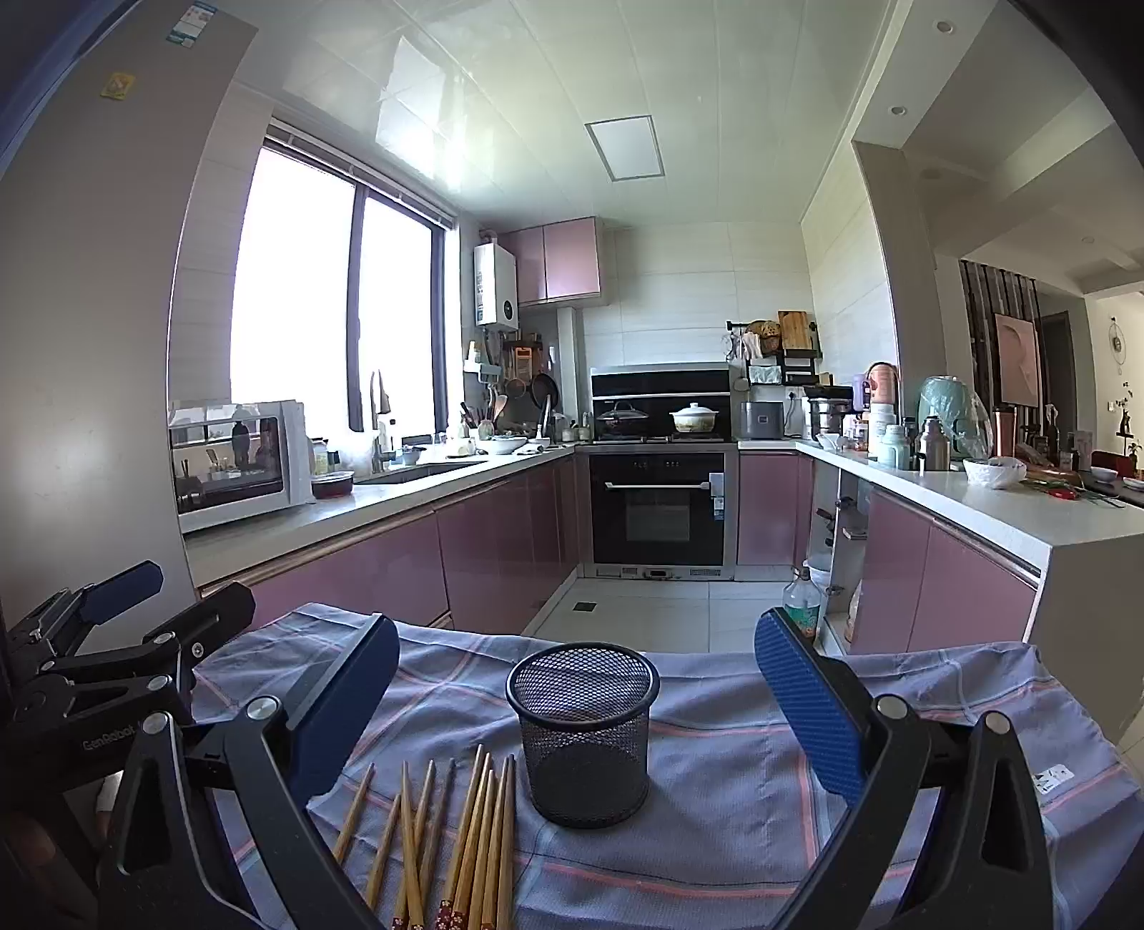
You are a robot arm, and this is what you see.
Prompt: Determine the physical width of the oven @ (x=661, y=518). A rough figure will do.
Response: Approximately 0.8 m

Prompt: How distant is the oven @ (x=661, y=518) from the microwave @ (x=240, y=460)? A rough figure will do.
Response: Approximately 2.1 m

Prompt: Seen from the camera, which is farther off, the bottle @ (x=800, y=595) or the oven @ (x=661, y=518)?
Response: The oven

